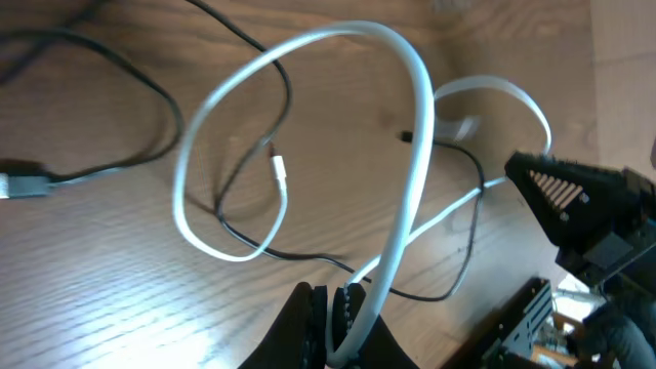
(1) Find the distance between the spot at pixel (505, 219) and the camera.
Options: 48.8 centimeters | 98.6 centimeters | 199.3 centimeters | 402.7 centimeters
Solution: 48.8 centimeters
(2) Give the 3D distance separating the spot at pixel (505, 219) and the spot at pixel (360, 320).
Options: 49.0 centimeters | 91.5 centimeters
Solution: 49.0 centimeters
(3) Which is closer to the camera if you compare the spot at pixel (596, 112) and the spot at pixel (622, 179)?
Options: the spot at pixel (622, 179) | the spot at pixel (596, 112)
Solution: the spot at pixel (622, 179)
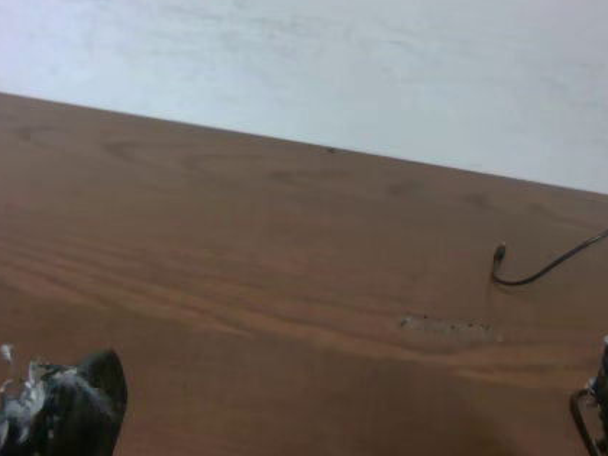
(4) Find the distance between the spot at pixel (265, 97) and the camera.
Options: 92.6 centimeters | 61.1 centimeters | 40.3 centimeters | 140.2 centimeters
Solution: 61.1 centimeters
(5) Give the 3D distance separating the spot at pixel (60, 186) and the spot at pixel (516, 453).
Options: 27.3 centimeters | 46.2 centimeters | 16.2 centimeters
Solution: 46.2 centimeters
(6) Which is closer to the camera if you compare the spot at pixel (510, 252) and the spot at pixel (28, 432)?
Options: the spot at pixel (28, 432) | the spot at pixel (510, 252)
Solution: the spot at pixel (28, 432)
